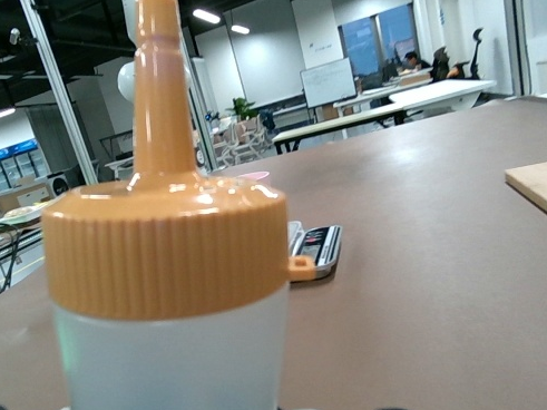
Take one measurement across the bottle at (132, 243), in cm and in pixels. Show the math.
Physical size: about 5.0 cm
Edges: (45, 243), (285, 243)
Size in the image = 285 - 45 = 240 px
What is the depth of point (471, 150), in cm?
89.6
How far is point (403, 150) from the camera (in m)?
1.108
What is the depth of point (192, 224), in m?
0.079
